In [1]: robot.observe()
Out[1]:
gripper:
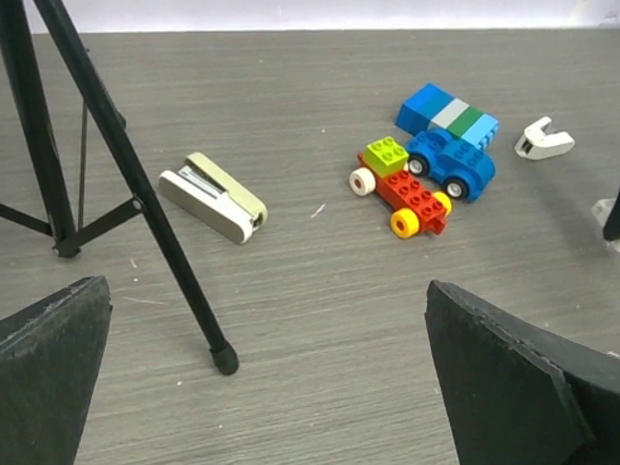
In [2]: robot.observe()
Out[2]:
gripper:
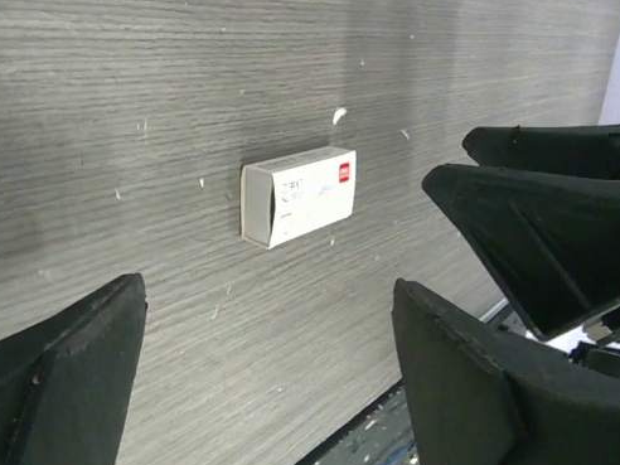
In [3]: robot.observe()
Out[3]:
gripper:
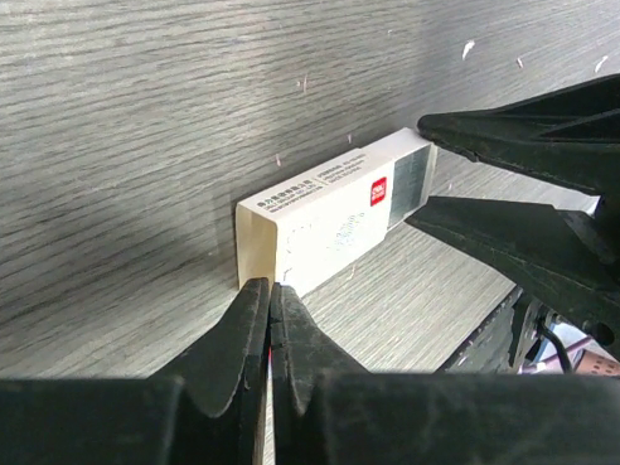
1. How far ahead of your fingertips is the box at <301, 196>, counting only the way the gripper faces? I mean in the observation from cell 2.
6.6 cm
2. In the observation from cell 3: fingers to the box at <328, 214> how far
2.7 cm
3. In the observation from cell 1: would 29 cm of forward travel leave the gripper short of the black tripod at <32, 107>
No
